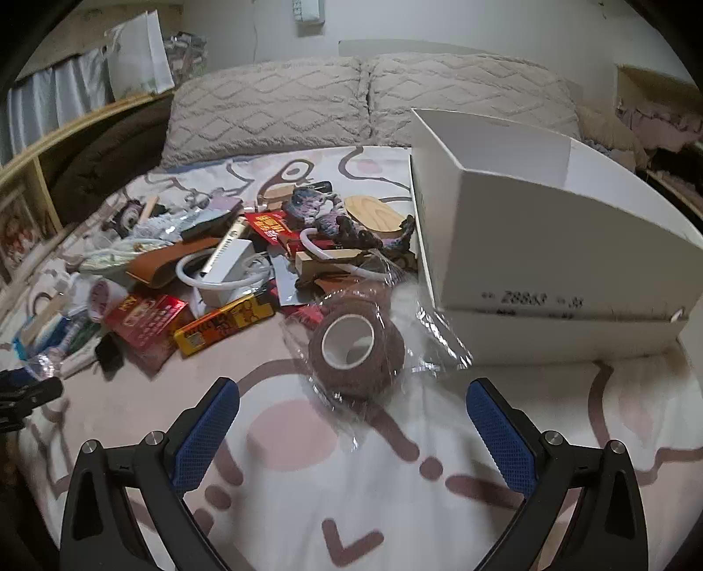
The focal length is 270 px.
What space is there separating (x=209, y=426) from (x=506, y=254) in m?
0.132

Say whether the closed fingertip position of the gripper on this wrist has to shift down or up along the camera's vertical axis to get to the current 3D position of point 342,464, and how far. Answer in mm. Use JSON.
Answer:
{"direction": "down", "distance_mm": 39}

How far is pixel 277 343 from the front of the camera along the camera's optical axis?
0.171 meters

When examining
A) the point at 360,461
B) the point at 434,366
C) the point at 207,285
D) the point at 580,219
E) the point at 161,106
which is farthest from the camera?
the point at 161,106

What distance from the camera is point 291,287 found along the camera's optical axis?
0.186 metres

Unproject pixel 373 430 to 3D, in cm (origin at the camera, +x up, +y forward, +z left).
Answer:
(-6.3, 12.4, -1.0)

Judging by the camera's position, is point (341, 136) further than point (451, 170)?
Yes

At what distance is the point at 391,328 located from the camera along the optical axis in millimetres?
127

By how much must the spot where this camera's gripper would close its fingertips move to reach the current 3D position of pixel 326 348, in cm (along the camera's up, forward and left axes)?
(1.3, 0.6, 1.5)

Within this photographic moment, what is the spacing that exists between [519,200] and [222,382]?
135 mm

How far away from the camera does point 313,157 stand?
1.410 feet

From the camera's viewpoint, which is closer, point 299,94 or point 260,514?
point 260,514

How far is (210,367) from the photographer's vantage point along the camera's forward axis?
15.9 cm

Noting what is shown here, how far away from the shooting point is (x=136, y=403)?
0.436 feet

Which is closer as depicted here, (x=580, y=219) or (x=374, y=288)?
(x=580, y=219)

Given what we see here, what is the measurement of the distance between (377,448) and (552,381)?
11.7 cm

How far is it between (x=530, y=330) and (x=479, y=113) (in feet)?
2.270

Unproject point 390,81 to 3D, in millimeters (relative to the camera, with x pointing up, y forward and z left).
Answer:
(622, 568, -103)

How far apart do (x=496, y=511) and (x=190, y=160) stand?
2.952 ft

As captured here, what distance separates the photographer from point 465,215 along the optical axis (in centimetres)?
9.2

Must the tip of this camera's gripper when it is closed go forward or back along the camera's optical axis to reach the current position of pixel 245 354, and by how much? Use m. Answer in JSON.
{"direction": "forward", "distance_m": 0.036}

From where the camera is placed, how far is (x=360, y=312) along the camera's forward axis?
0.444 ft

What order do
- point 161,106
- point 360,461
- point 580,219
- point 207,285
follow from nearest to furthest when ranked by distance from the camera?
point 580,219 → point 360,461 → point 207,285 → point 161,106

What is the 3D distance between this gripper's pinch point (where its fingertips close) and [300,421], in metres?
0.039

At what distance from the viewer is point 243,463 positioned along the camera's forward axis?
11.1 centimetres

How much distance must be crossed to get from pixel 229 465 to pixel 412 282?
178mm

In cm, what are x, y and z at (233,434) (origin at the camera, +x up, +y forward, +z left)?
(-7.1, 12.3, 6.5)
